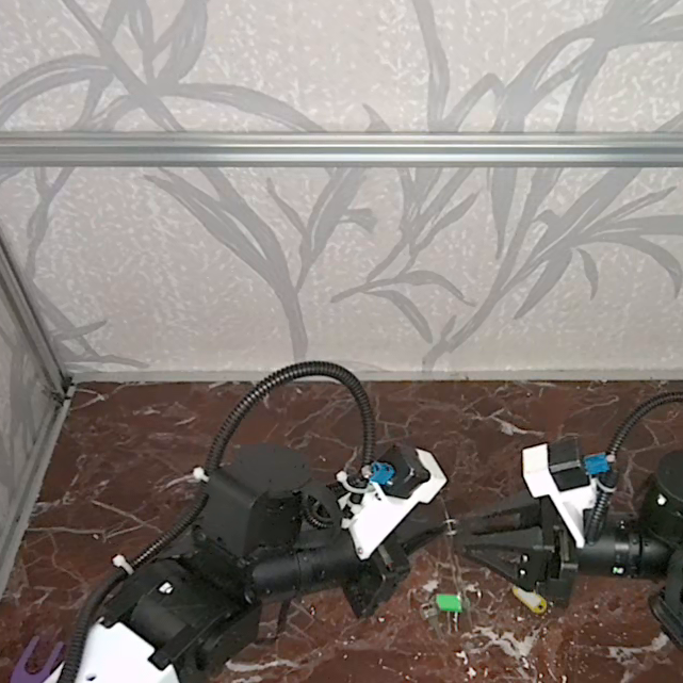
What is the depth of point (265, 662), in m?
0.94
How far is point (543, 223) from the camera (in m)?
1.08
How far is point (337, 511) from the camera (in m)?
0.65
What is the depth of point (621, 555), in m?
0.66
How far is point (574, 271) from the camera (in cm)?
113.9
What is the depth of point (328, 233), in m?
1.08
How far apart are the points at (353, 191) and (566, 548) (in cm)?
60.1
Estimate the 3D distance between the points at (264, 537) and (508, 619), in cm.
51.3
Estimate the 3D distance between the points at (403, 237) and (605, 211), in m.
0.28
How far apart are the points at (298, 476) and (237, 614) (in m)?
0.10
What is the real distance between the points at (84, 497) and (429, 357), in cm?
55.8
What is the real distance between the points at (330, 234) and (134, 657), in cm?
73.2
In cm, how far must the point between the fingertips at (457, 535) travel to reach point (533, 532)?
7.3
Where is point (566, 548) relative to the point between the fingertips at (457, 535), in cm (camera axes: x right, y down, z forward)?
8.7, 0.6, -4.4
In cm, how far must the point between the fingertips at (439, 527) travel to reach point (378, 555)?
9.9
